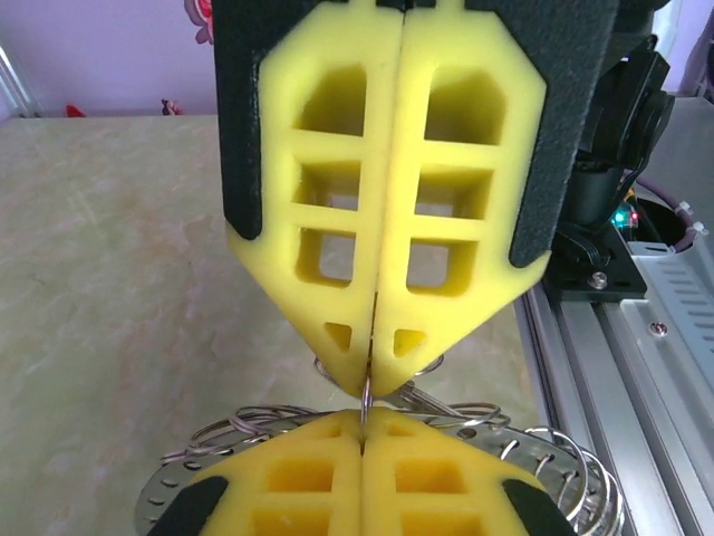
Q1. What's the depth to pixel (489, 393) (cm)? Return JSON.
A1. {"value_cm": 27.0}

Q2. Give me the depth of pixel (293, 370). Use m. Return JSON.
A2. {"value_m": 0.292}

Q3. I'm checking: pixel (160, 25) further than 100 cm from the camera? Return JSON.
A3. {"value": false}

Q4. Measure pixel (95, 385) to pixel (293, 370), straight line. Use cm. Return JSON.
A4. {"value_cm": 13.4}

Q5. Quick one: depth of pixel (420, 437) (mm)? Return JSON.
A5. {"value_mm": 77}

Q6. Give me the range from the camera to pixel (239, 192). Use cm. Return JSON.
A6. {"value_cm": 6.8}

